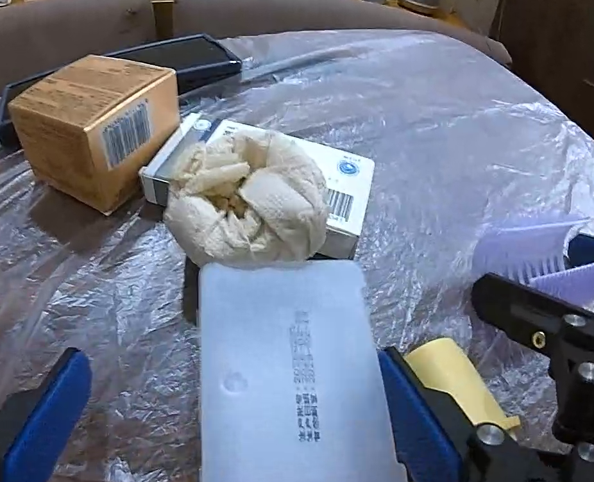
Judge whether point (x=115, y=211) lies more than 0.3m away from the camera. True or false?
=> false
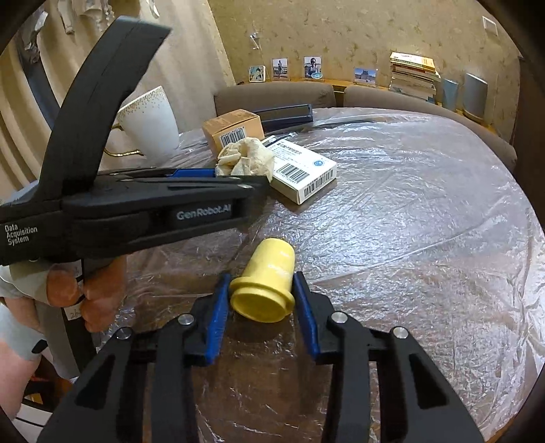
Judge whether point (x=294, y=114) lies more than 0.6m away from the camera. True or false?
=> false
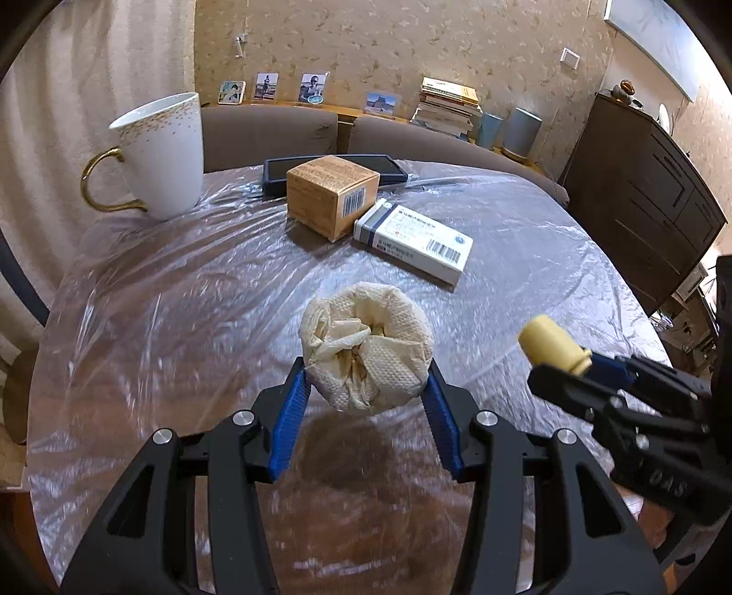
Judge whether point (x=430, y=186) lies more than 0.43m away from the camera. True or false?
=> false
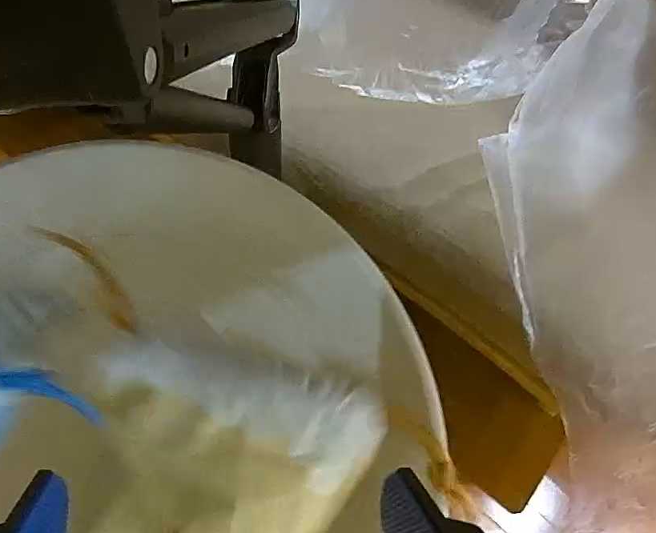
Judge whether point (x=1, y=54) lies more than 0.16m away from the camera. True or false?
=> false
